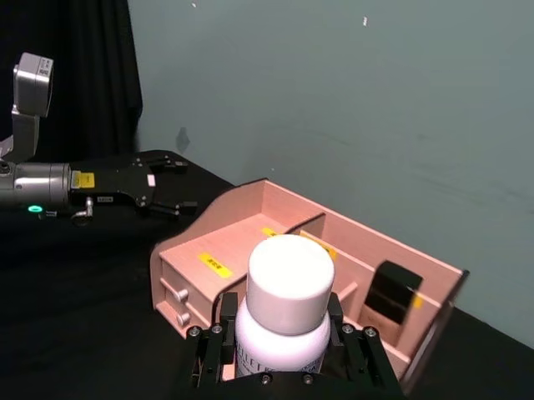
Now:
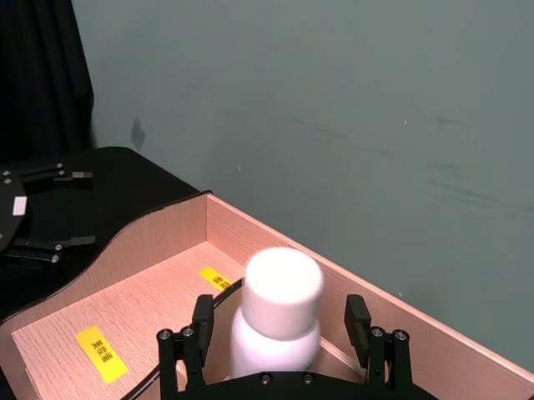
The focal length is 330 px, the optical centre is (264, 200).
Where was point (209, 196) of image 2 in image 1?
[266, 181]
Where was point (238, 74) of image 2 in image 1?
[276, 98]
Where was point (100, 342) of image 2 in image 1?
[212, 260]
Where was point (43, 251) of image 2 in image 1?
[169, 208]
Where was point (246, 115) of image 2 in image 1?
[281, 128]
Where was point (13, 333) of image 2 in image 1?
[160, 253]
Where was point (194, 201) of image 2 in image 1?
[257, 184]
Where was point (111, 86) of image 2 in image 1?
[161, 100]
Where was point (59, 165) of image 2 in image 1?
[166, 156]
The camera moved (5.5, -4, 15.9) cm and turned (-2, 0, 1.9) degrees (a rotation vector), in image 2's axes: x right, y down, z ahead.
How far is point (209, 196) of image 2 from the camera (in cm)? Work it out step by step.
Match in image 1: (266, 181)
Lens distortion: small
Corrected for the turn = (266, 181) rotated by (2, 0, -1.9) degrees = (265, 169)
Disparity in x = 265 - 209 = 56 px
Pixels from centre = 265 - 264 = 1 px
Depth = (focal length * move right - pixels from centre * move ahead) / disparity = (330 * 5.5 - 1 * 15.9) / 56 = (1815 - 15.9) / 56 = 1799.1 / 56 = 32.1 cm
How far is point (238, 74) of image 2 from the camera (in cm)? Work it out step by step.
Match in image 1: (276, 98)
Lens distortion: small
Corrected for the turn = (276, 98) rotated by (2, 0, -1.9) degrees = (273, 85)
Disparity in x = 273 - 238 = 35 px
Pixels from centre = 273 - 264 = 9 px
Depth = (focal length * move right - pixels from centre * move ahead) / disparity = (330 * 5.5 - 9 * 15.9) / 35 = (1815 - 143.1) / 35 = 1671.9 / 35 = 47.8 cm
